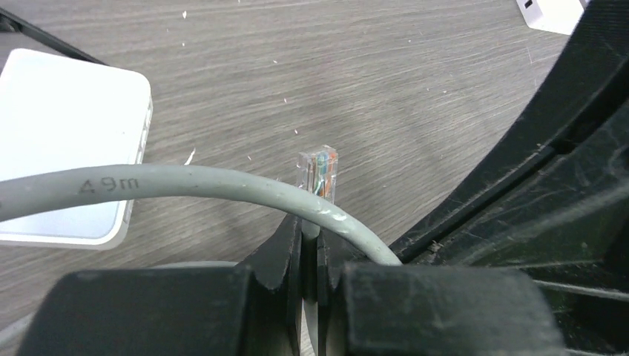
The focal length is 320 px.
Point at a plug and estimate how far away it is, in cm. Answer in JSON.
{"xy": [317, 168], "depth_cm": 9.6}
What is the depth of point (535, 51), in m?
0.41
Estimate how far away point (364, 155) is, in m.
0.26
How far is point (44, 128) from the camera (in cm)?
16.4
